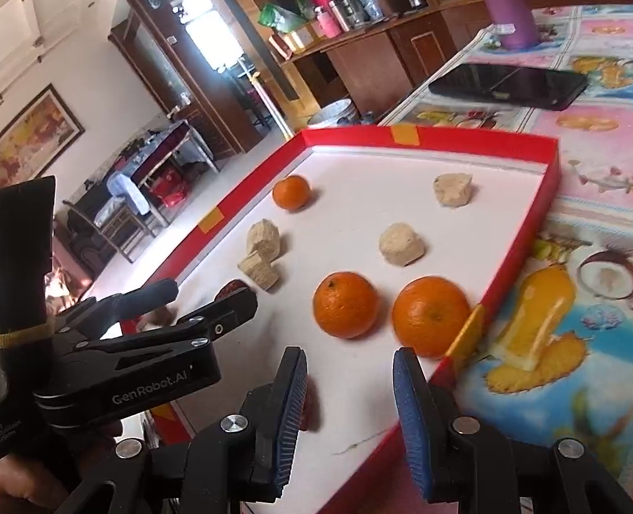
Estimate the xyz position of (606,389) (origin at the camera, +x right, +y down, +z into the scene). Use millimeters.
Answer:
(110, 51, 95)

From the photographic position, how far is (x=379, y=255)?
0.208 metres

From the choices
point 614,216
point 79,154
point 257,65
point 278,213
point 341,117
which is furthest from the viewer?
point 79,154

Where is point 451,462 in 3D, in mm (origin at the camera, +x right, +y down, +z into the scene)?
(30, 47, 66)

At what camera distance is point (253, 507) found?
13.5 centimetres

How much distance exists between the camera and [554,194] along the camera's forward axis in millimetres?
173

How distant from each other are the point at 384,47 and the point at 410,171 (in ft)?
4.378

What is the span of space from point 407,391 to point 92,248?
458.7cm

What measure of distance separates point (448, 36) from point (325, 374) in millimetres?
1497

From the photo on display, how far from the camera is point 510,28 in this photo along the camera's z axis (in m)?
0.346

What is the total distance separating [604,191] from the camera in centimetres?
15.5

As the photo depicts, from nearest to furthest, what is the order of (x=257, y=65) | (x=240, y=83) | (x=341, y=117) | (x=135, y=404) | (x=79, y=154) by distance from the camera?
(x=135, y=404) < (x=341, y=117) < (x=257, y=65) < (x=240, y=83) < (x=79, y=154)

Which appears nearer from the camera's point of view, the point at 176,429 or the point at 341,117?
the point at 176,429

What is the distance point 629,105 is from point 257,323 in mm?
337

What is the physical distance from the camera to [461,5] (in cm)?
102.4

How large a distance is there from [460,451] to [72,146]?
5199 millimetres

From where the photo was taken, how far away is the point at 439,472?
0.064 metres

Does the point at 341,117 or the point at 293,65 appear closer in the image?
the point at 341,117

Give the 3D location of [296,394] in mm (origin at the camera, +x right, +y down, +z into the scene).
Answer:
(-6, 39, 96)

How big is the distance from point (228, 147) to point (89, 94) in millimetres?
2362

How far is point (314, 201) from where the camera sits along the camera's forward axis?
0.950 feet

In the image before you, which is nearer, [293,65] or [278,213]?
[278,213]

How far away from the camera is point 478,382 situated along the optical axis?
131mm
